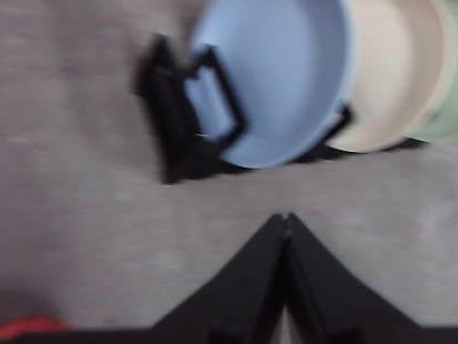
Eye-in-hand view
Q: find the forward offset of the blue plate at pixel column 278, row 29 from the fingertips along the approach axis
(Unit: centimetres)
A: 39.9 cm
